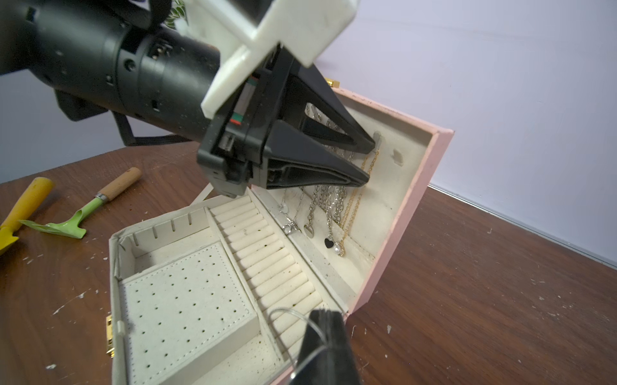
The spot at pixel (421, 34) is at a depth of 17.6 in.
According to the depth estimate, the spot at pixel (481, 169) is 18.5 in from the camera.
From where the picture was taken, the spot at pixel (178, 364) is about 7.0 in away.
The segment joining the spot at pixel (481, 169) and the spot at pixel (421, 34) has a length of 11.6 in.
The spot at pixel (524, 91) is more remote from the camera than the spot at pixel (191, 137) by 9.4 in.
